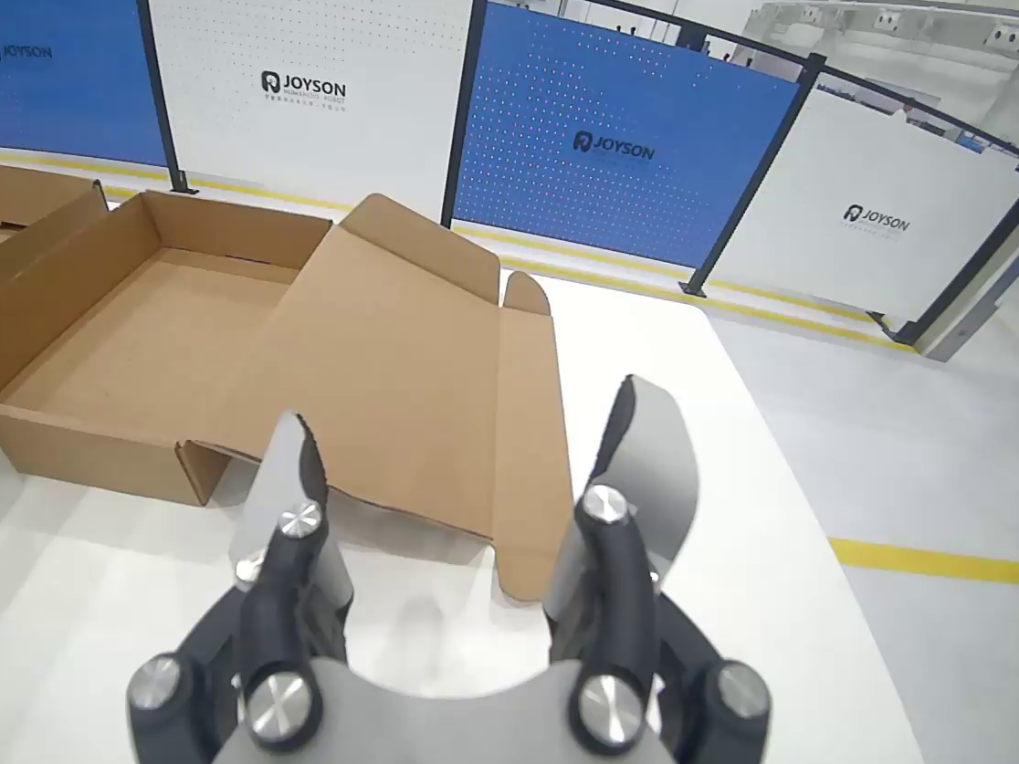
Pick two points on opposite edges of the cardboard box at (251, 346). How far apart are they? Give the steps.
Actual span ≈ 48.1 cm
Edge pixels: (5, 283), (563, 426)
Apparent span = √((563 − 5)² + (426 − 283)²) = 576 px
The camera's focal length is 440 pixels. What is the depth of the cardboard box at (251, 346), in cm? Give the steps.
Distance from the camera = focal length × actual span ÷ apparent span = 440 × 48.1 ÷ 576 = 36.7 cm
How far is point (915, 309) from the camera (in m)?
2.347
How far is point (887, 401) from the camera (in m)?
1.939
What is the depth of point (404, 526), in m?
0.309
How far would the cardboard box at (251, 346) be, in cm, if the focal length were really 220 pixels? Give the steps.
Distance from the camera = focal length × actual span ÷ apparent span = 220 × 48.1 ÷ 576 = 18.4 cm
